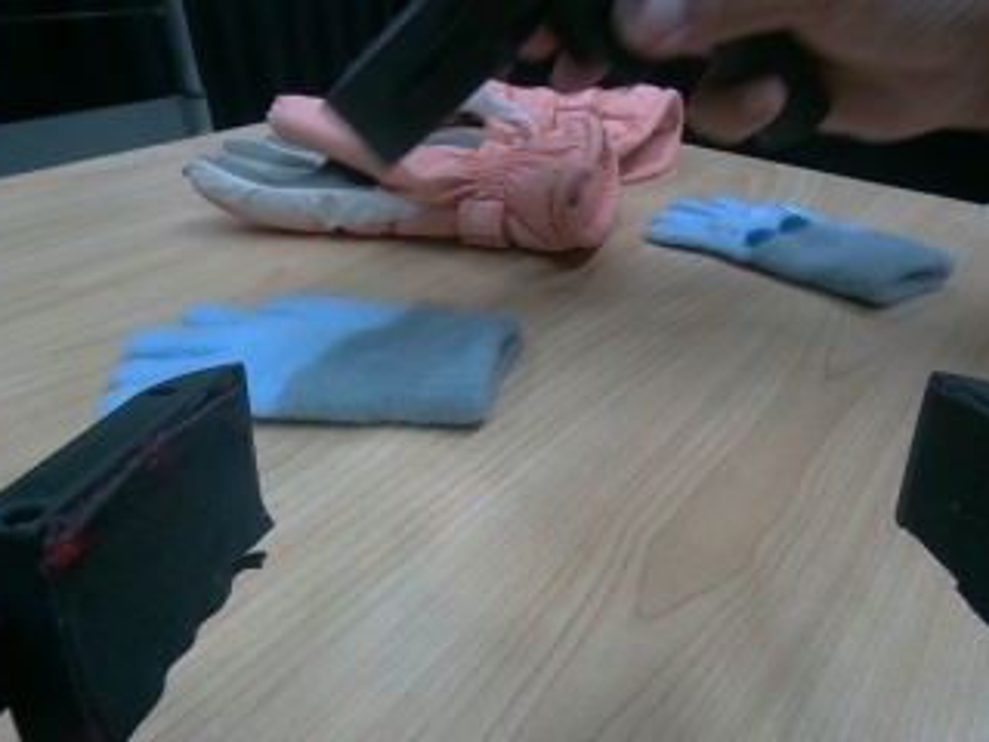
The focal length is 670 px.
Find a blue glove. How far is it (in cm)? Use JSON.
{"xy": [353, 363], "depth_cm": 22.2}
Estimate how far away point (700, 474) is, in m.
0.194
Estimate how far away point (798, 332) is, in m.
0.263
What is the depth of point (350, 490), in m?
0.187
